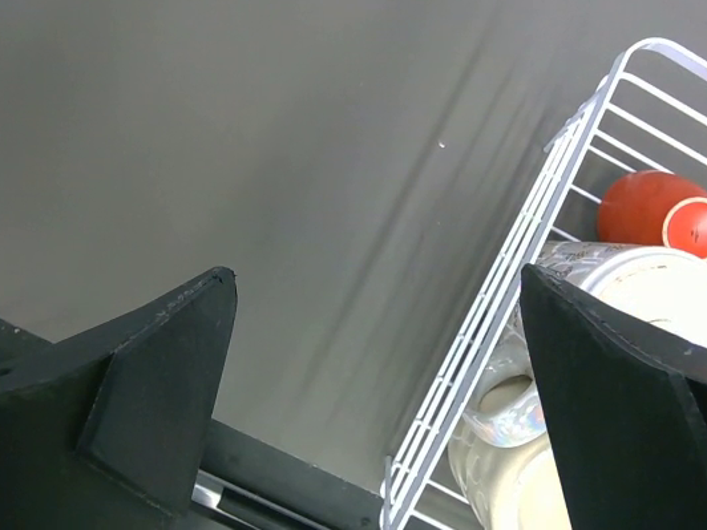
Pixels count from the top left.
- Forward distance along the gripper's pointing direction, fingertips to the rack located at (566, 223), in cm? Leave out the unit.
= 14.3
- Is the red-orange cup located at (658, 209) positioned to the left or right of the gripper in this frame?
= right
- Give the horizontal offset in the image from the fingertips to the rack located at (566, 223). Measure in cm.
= 13.1 to the right
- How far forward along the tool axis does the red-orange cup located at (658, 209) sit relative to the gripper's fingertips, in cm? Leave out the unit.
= 10.9
